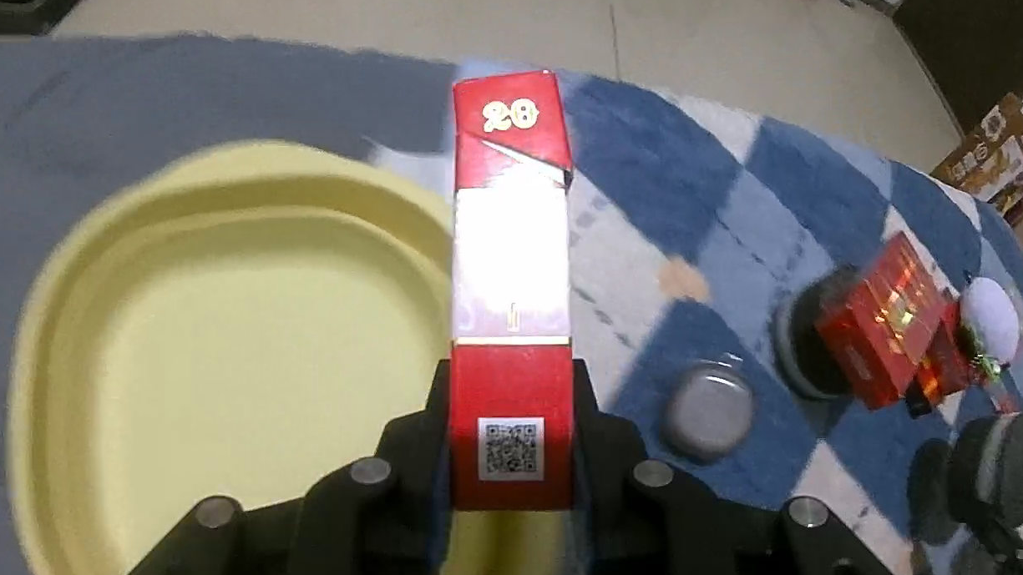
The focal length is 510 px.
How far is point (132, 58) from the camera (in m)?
0.275
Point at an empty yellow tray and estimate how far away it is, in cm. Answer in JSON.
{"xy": [95, 281], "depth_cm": 19.5}
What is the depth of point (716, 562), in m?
0.057
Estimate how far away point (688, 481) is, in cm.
7.4
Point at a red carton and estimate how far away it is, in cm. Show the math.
Position in the image: (510, 281)
Opposite edges: (453, 291), (569, 291)
Span in pixels = 569 - 453 = 116 px
True span ~ 2.3 cm
Depth = focal length * true span / span in pixels = 510 * 2.3 / 116 = 10.1 cm
